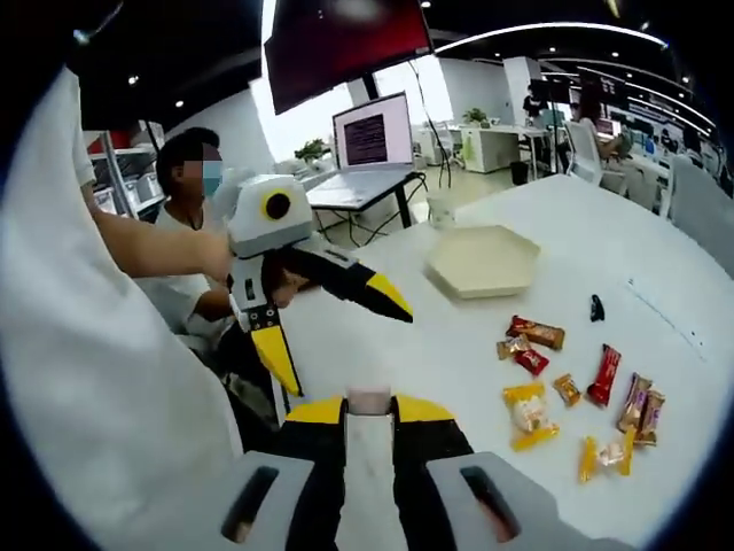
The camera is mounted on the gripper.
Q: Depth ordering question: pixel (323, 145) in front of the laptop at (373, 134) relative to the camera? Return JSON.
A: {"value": false}
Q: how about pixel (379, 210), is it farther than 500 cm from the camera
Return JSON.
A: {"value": false}
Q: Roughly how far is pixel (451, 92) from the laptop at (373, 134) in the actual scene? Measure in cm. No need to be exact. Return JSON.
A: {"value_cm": 506}
